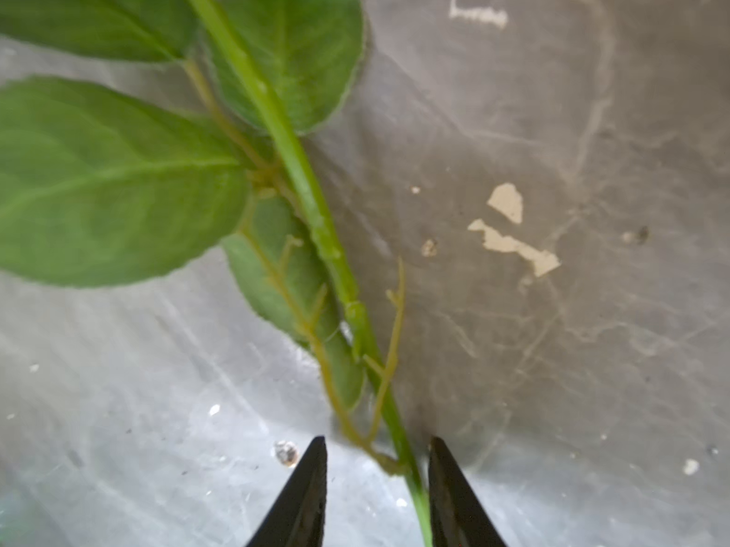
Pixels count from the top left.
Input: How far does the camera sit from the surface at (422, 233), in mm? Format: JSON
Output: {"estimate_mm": 82}
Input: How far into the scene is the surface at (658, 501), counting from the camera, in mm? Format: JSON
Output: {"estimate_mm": 88}
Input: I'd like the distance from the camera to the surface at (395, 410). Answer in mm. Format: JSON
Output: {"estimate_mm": 91}
